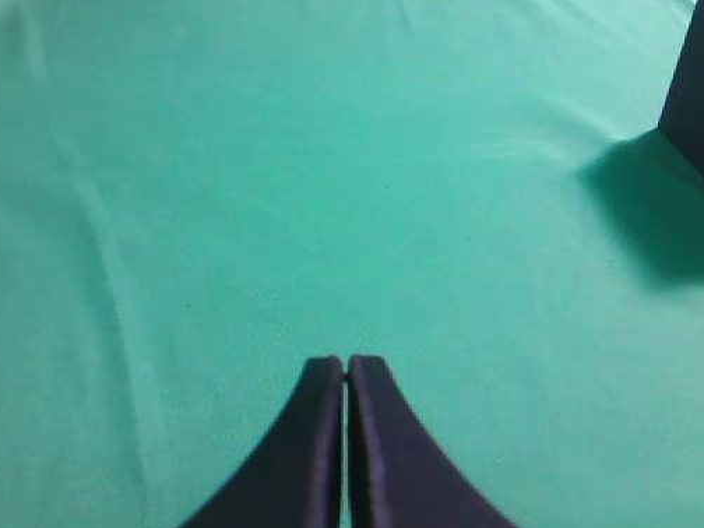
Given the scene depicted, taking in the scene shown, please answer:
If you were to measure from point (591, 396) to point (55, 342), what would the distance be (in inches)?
8.73

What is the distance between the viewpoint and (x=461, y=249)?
1.066ft

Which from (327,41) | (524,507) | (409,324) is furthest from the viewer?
(327,41)

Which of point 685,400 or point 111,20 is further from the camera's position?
point 111,20

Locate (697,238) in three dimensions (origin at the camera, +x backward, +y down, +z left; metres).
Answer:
(-0.325, -0.012, -0.161)

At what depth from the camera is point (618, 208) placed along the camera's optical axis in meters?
0.34

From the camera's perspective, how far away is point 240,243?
337mm

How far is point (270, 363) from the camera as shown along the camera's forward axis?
0.28m

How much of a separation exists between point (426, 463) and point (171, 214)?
0.971 ft

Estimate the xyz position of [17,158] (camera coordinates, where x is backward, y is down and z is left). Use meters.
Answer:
(-0.391, -0.061, 0.192)

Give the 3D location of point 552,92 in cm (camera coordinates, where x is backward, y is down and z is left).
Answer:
(-42.2, -10.5, -12.3)

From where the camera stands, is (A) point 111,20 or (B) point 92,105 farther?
(A) point 111,20

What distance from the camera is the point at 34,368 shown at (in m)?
0.29

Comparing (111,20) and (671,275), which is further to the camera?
(111,20)

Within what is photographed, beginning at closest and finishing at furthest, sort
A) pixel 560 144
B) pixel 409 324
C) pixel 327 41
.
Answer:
pixel 409 324
pixel 560 144
pixel 327 41

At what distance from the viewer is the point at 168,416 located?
0.27 meters

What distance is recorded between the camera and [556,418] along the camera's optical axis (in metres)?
0.26

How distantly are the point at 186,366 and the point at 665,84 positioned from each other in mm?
336

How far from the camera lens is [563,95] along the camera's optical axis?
419 mm

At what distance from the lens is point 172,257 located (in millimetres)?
334

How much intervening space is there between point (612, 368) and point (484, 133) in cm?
16.8

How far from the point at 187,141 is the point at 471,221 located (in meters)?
0.18
